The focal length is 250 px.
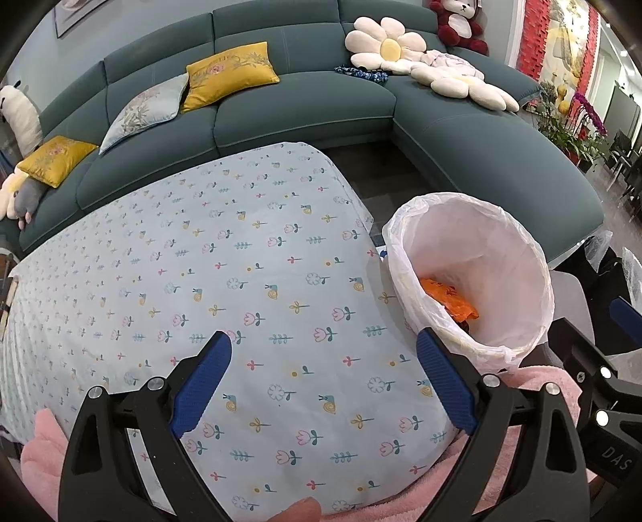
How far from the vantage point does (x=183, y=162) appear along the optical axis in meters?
0.739

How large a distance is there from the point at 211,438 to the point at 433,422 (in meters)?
0.224

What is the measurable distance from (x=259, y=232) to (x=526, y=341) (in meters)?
0.379

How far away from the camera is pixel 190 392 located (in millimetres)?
65

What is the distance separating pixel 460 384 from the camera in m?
0.069

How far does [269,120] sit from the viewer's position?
0.742m

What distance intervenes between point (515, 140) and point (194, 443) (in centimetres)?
103.4

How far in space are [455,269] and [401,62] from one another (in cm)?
123.7

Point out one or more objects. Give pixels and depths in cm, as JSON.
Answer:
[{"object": "flowery tablecloth", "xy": [201, 261], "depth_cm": 30.9}]

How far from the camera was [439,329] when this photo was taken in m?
0.211

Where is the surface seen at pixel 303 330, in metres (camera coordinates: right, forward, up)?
(-0.019, 0.252, -0.073)

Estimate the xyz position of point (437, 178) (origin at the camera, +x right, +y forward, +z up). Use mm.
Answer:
(369, 700, 265)

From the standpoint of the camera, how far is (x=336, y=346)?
0.788ft

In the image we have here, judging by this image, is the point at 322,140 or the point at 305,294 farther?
the point at 322,140

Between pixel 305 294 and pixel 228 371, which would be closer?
pixel 228 371

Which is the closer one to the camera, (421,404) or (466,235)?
(421,404)

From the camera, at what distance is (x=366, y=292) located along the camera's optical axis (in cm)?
27.3

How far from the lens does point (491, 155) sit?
0.511 metres
